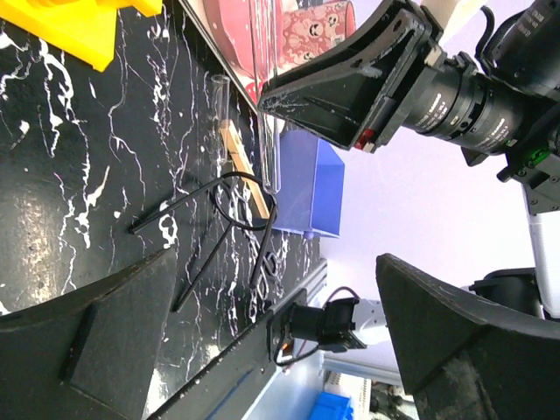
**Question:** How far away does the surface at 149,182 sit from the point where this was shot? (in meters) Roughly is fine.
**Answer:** 0.31 meters

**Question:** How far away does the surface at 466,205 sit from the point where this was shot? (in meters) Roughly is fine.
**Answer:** 0.80 meters

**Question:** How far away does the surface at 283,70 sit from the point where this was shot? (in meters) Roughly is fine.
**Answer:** 0.56 meters

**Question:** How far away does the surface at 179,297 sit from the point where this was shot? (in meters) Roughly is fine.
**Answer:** 0.36 meters

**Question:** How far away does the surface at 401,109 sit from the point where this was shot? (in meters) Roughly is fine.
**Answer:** 0.24 meters

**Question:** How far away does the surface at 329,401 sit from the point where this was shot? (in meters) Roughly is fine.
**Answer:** 0.90 meters

